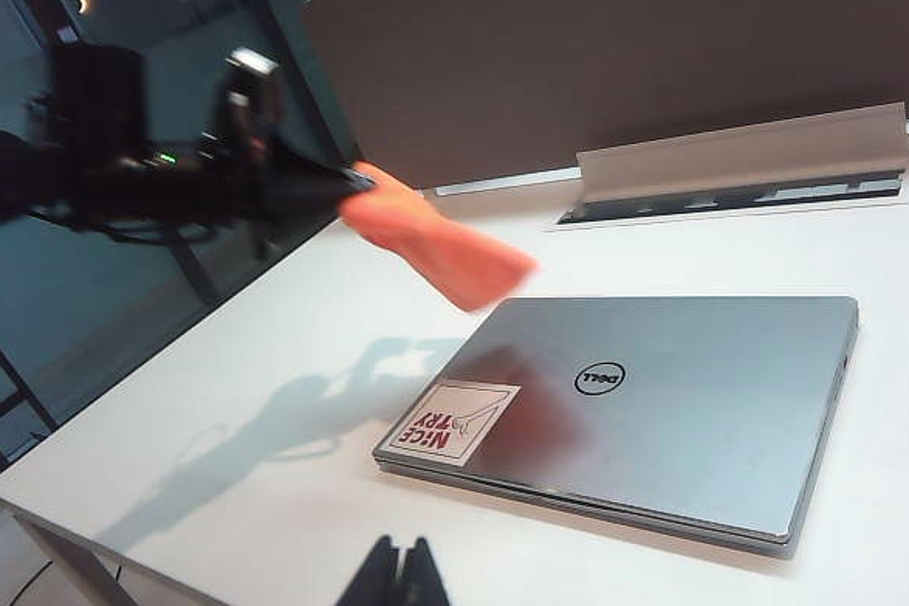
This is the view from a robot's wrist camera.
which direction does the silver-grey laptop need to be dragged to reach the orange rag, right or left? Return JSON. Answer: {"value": "left"}
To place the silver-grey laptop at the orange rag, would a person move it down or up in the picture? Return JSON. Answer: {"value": "up"}
